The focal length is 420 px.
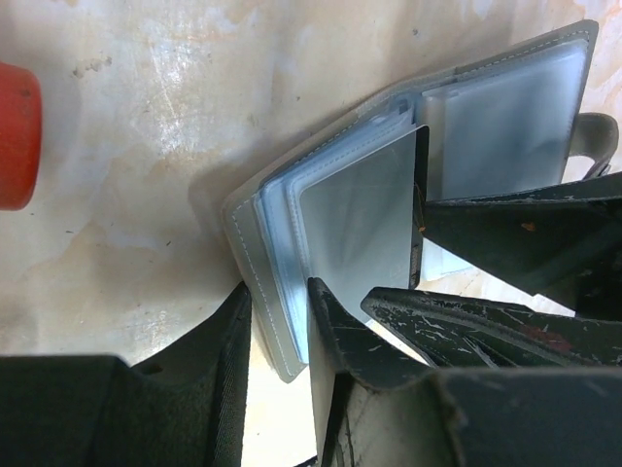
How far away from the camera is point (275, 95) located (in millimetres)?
123

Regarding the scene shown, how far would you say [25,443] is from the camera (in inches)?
1.11

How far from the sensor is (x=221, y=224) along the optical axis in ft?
0.430

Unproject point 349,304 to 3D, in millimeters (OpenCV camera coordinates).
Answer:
(15, 29, 173)

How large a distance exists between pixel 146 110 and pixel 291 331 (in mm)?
96

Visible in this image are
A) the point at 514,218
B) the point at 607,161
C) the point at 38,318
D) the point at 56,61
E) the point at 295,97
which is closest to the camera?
the point at 56,61

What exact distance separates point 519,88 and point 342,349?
0.122m

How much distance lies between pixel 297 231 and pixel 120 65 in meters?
0.069

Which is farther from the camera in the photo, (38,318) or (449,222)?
(449,222)

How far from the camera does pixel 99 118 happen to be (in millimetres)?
96

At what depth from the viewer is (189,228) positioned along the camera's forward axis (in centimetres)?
12.5

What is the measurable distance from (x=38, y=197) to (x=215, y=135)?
4.8 centimetres

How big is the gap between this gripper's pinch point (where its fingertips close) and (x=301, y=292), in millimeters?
8

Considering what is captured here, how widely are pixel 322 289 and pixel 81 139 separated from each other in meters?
0.080

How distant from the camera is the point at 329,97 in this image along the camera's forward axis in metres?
0.136

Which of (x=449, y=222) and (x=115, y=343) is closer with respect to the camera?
(x=115, y=343)

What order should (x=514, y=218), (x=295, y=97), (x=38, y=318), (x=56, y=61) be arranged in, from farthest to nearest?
(x=514, y=218) → (x=295, y=97) → (x=38, y=318) → (x=56, y=61)

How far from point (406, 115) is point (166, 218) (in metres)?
0.086

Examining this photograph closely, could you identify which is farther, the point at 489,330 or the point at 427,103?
the point at 427,103

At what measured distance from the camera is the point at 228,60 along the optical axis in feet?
0.359

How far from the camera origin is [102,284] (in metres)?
0.115

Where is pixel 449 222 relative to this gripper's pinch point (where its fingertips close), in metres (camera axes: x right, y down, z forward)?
(0.064, -0.024, 0.018)

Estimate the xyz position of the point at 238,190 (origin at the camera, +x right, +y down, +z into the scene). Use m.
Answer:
(-0.022, -0.013, 0.126)

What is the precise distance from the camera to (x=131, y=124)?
101mm

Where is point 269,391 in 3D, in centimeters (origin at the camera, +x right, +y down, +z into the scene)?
(-1.9, 7.2, 19.0)

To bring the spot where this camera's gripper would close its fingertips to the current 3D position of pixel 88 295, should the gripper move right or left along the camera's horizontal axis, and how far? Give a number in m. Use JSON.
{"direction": "left", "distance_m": 0.052}

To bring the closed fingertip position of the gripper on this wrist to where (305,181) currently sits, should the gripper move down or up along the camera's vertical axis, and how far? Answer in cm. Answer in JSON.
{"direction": "up", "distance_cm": 3.5}
